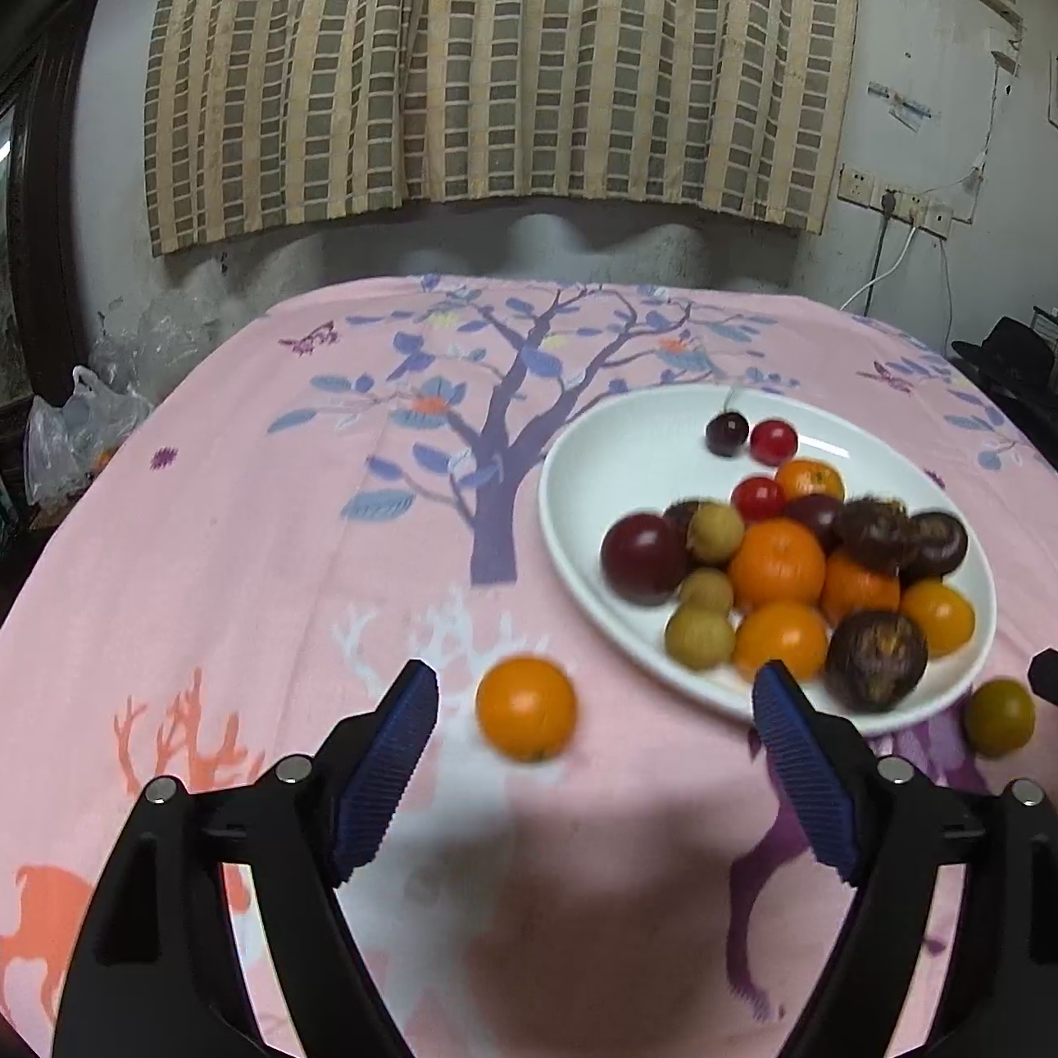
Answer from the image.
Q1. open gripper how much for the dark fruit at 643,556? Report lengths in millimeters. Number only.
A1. 35

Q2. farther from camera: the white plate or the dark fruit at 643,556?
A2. white plate

